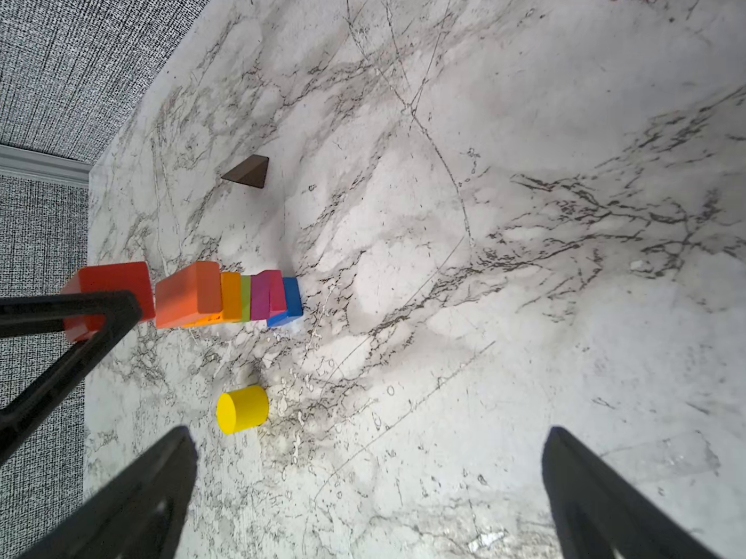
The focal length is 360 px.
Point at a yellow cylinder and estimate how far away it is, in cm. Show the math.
Pixel: (241, 410)
Endpoints: (216, 417), (268, 403)
Span in pixels = √((268 - 216)² + (417 - 403)²) = 54 px
Actual span ≈ 4.2 cm
Distance = focal length · actual span / span in pixels = 360 · 4.2 / 54 = 28.0 cm
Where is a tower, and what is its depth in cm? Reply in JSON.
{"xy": [249, 298], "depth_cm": 24.7}
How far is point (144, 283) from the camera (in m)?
0.188
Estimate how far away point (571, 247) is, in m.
0.166
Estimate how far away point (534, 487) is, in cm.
16.8
